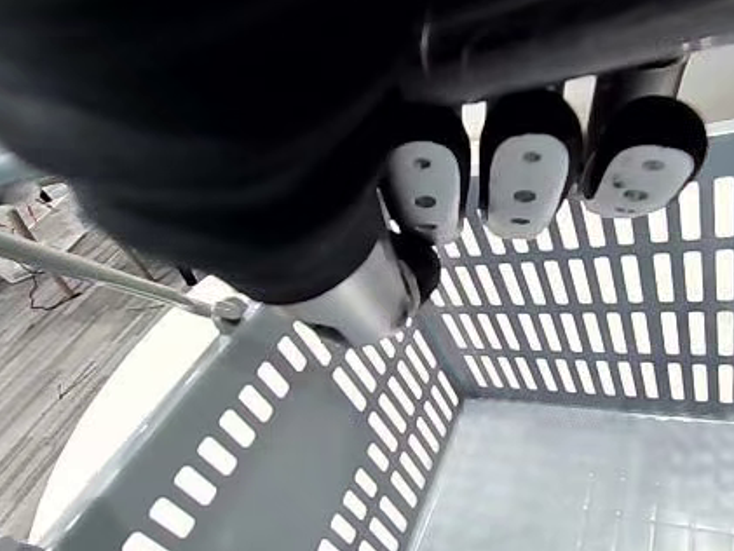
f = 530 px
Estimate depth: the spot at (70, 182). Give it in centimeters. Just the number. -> 6.9
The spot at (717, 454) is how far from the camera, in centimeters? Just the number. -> 28.0
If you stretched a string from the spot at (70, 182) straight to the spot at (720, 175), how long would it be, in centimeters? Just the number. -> 23.7
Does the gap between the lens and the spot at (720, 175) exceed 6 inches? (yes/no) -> yes
